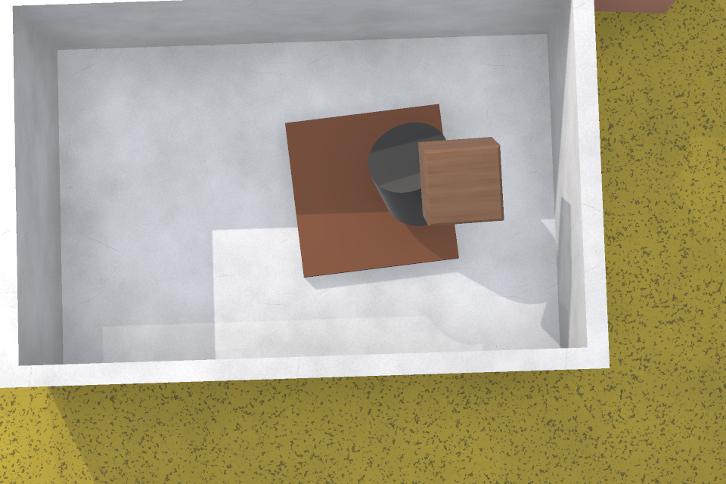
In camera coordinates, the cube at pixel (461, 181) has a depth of 82.9cm.
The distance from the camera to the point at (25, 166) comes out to 83.7cm.
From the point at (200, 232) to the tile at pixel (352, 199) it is 8.8cm.
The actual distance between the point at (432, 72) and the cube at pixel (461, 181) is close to 12.3cm.
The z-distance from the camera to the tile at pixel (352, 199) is 92.1cm.
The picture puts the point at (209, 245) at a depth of 92.7cm.
